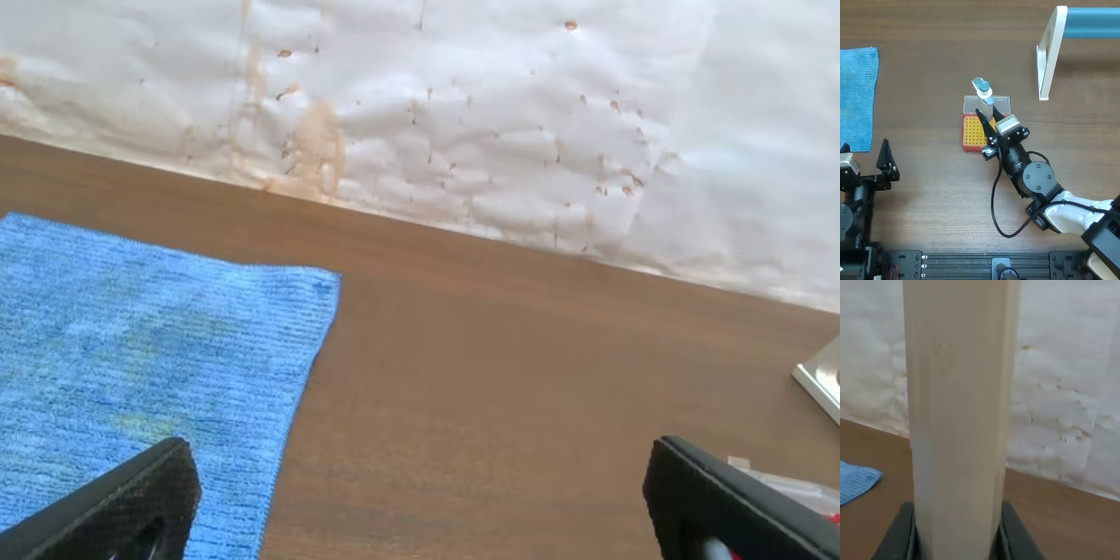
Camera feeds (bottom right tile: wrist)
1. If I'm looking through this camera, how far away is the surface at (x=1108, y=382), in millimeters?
About 490 millimeters.
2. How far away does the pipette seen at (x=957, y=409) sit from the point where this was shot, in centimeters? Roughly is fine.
6 centimeters, roughly.
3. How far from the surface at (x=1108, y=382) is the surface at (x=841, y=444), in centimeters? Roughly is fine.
57 centimeters
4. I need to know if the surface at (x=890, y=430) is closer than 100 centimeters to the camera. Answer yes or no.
Yes.
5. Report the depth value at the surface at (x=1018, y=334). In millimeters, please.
It's about 538 millimeters away.
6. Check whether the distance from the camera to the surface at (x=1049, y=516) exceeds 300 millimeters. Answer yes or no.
Yes.
